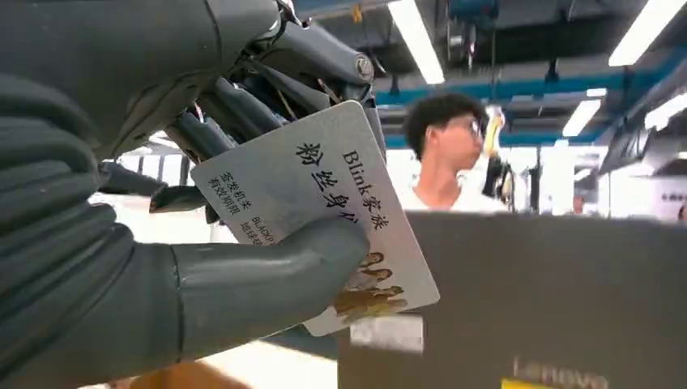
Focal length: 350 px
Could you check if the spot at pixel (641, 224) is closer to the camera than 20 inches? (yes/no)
yes
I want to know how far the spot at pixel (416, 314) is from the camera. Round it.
12 inches
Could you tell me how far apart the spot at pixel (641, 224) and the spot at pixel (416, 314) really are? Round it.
7 inches
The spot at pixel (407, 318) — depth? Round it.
12 inches
